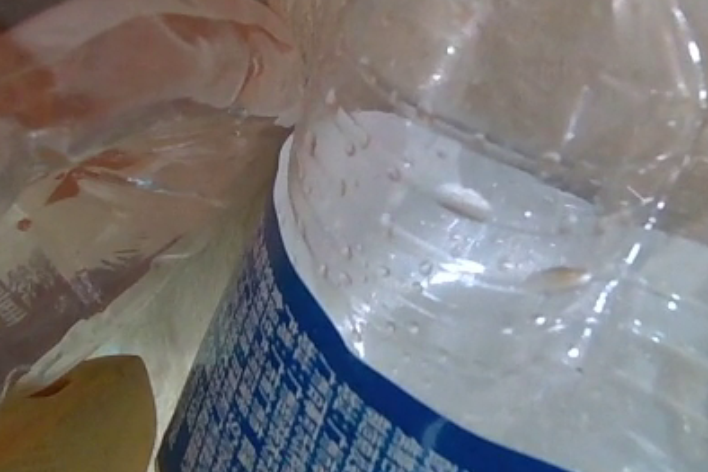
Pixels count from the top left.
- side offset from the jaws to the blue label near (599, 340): Right 10 mm.
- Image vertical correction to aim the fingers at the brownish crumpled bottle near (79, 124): Up.
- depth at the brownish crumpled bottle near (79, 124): 54 mm.
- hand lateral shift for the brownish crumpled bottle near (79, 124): Left 29 mm.
